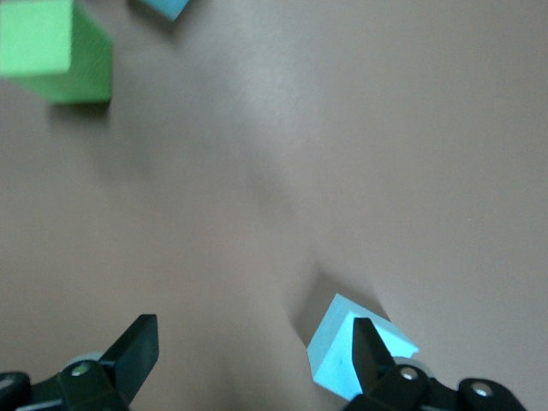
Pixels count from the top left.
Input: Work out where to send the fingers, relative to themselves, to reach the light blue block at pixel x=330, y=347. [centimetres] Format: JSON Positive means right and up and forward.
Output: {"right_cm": 5, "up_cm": -5, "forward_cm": 8}
